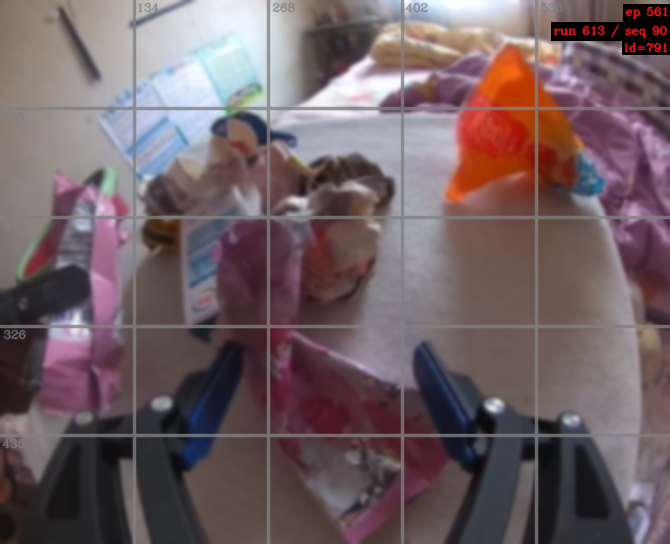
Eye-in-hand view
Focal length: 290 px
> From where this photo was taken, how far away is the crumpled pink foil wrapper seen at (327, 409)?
10.9 cm or so.
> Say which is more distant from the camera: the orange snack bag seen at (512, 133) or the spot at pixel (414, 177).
That's the spot at pixel (414, 177).
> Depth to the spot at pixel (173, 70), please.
About 121.8 cm.
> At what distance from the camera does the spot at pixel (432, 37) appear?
The camera is 121.9 cm from the spot at pixel (432, 37).
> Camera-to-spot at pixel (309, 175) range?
Depth: 17.7 cm.
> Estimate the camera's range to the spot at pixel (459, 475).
Roughly 9.6 cm.
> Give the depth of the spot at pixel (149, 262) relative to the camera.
Depth: 24.0 cm.
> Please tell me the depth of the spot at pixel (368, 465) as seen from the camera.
It's 9.6 cm away.
